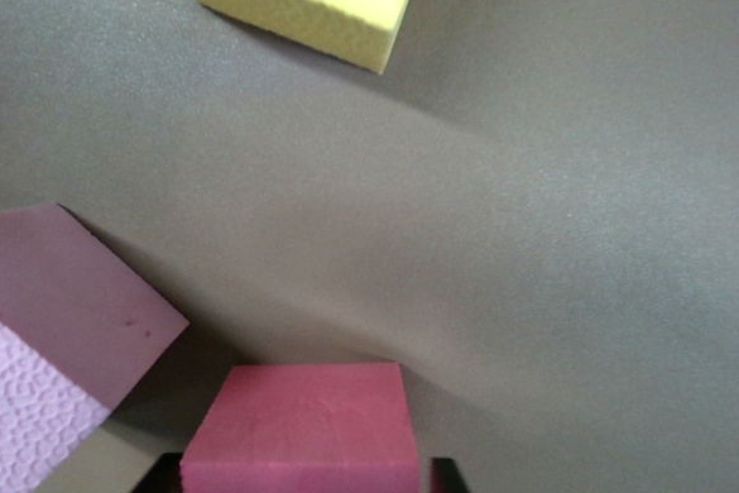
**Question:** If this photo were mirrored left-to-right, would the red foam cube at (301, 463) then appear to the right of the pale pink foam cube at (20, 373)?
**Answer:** No

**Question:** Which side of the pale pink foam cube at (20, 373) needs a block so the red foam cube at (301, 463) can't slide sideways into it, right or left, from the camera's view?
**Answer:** Right

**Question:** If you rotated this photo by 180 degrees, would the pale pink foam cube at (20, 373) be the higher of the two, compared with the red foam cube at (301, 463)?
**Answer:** No

